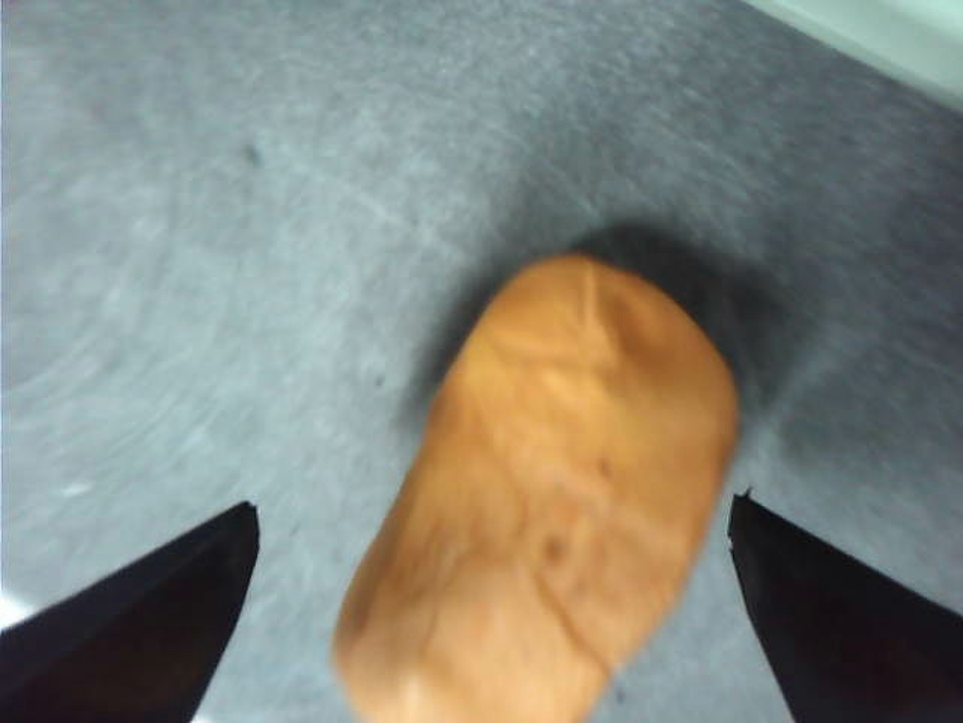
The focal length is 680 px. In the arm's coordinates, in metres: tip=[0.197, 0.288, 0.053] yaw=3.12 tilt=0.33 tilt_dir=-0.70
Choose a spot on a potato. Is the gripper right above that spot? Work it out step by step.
Potato: at (533, 550)
Spot straight below the gripper: (499, 522)
Error right in the image ≈ 0.010 m
Error up in the image ≈ 0.005 m, ignoring height (the point only appears below the landing spot because of the viewpoint)
Image right, in the arm's axes = (cos(yaw), sin(yaw)) = (cos(3.12), sin(3.12)) = (-1.000, 0.022)
Image up, in the arm's axes = (-sin(yaw), cos(yaw)) = (-0.022, -1.000)
Move = error right × image right + error up × image up = 0.010 × (-1.000, 0.022) + 0.005 × (-0.022, -1.000) = (-0.010, -0.005) m
Target = tip + move = (0.197, 0.288) + (-0.010, -0.005) = (0.187, 0.283) m
Distance to move = √((-0.010)² + (-0.005)²) = 0.011 m
Lined up (within 0.02 m)? 0.011 < 0.02, so yes
